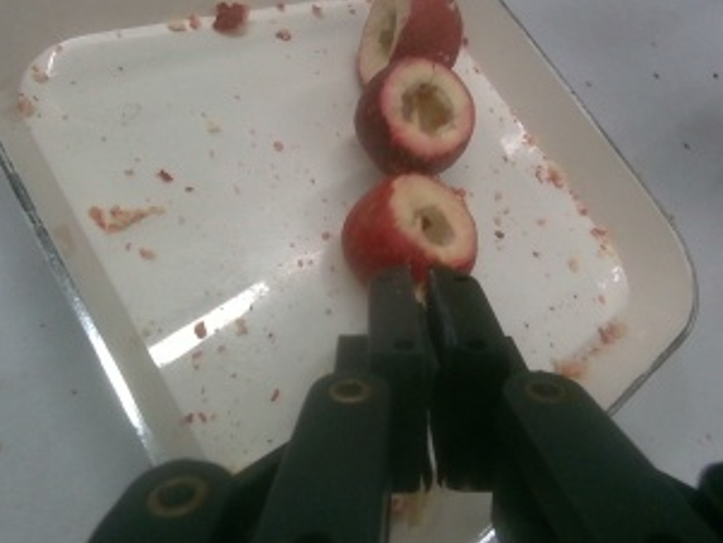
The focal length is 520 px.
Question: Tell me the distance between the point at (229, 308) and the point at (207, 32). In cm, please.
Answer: 7.9 cm

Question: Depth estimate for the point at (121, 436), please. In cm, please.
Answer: 9.7 cm

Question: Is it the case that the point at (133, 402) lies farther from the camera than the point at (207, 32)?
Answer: no

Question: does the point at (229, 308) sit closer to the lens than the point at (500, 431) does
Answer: no

